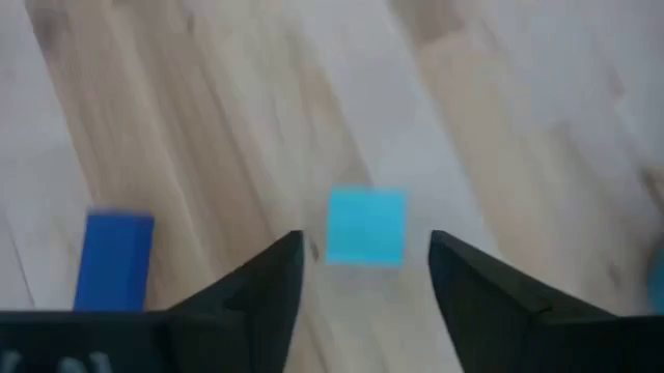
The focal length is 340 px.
Exercise: find the lateral displacement from the fingertips to the dark blue bar @ (115, 258). Round it.
Answer:
Left 11 centimetres.
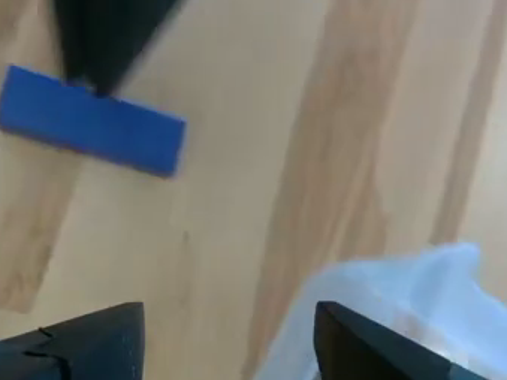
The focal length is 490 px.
Exercise: find the lateral displacement from the fingertips to the dark blue block @ (91, 117). Round it.
Answer:
Left 5 centimetres.
